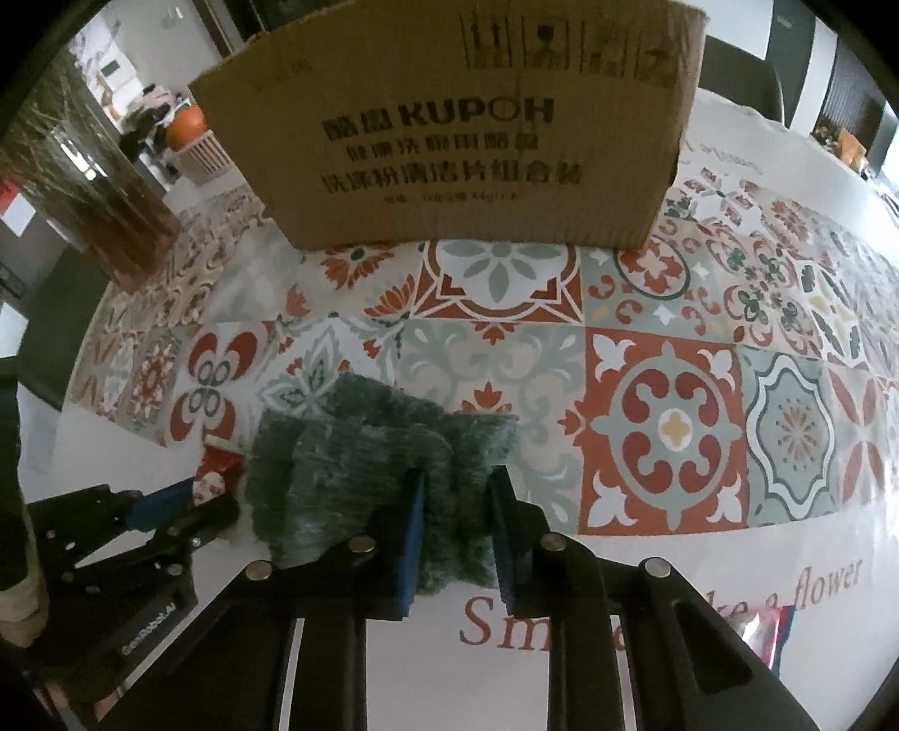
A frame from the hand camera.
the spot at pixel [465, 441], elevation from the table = 22 millimeters
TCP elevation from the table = 21 millimeters
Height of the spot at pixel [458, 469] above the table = 25 millimeters
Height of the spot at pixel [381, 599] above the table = 79 millimeters
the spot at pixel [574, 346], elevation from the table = 0 millimeters
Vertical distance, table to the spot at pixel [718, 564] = 0 millimeters
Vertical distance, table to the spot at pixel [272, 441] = 16 millimeters
